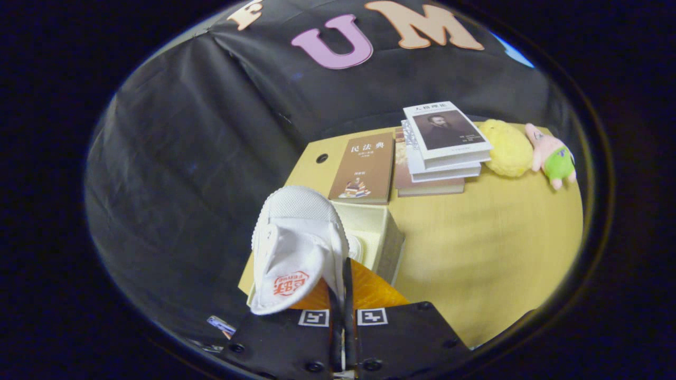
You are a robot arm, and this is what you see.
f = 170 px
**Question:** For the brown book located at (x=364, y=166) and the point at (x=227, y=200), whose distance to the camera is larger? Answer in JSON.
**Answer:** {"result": "point at (x=227, y=200)"}

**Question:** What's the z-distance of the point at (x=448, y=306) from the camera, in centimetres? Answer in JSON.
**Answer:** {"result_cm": 22.1}

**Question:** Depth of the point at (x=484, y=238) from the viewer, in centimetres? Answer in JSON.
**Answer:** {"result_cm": 26.3}

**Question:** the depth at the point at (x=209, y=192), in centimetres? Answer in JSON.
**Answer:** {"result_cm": 52.9}

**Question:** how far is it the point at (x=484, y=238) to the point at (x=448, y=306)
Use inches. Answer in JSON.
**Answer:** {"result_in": 7.0}

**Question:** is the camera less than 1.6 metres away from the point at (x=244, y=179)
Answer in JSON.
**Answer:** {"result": true}

